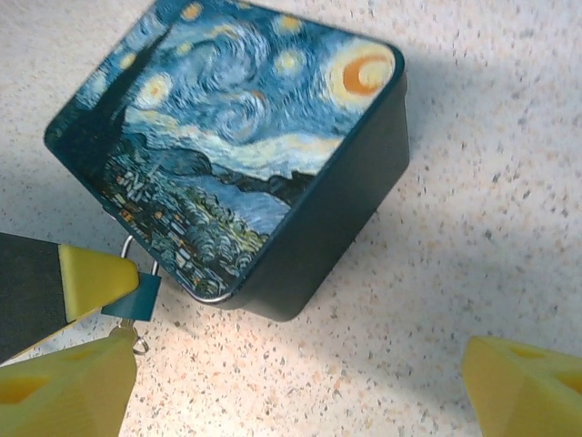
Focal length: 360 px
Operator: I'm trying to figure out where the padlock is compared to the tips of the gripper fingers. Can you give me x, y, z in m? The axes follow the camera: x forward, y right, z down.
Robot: 0.090, -0.081, 0.004
